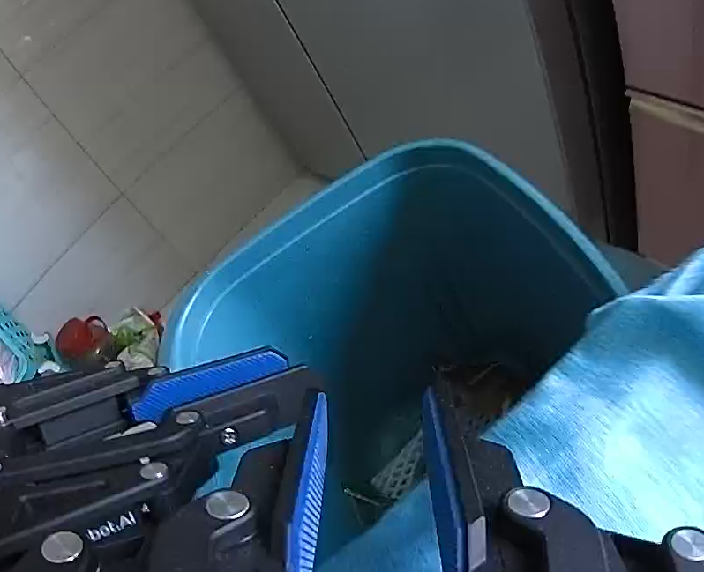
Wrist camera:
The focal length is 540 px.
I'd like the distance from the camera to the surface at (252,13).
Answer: 93.9 cm
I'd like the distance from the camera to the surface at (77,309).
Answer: 127.9 cm
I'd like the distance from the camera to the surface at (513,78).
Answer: 58.6 cm
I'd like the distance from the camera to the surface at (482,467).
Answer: 9.0 cm
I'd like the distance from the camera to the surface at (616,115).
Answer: 63.1 cm
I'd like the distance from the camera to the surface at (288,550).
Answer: 7.3 cm
